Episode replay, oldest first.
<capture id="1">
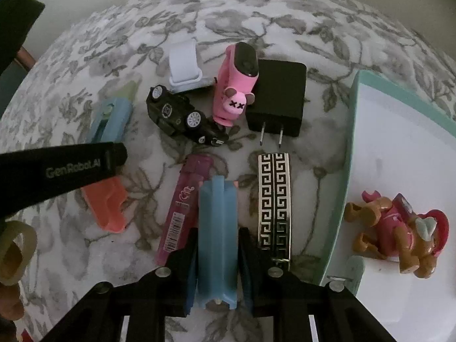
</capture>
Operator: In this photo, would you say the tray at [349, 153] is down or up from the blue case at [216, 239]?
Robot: up
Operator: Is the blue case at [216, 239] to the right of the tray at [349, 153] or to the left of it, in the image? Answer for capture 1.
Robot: left
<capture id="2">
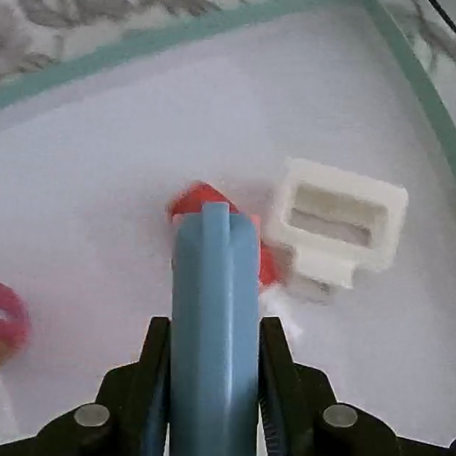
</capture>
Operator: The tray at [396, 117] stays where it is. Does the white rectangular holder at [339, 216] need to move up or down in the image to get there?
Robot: up
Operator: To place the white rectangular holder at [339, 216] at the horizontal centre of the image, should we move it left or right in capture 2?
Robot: left
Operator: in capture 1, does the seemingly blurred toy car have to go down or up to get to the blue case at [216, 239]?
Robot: down
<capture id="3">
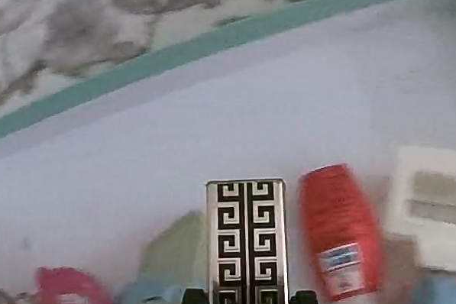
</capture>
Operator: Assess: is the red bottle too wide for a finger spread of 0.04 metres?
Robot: no
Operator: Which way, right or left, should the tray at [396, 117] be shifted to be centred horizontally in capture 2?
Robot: left
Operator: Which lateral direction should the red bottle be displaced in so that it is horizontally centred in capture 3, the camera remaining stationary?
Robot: left
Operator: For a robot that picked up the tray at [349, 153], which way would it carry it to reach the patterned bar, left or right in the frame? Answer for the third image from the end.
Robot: left
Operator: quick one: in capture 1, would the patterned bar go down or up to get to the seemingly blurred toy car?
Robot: up
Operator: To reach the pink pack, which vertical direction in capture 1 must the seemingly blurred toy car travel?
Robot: down
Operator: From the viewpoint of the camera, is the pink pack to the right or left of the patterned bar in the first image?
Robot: left
